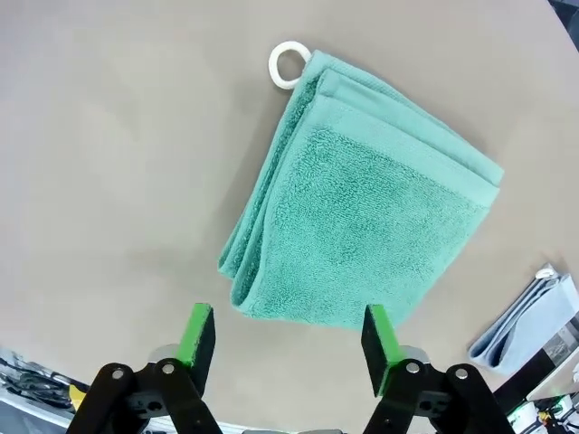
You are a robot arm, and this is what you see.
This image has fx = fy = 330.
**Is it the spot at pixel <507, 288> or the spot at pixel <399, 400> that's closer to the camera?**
the spot at pixel <399, 400>

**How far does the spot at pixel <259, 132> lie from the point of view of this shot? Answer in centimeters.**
about 20.0 centimeters

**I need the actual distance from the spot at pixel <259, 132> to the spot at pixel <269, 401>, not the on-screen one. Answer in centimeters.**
about 32.0 centimeters

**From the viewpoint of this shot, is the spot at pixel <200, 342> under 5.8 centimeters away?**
no

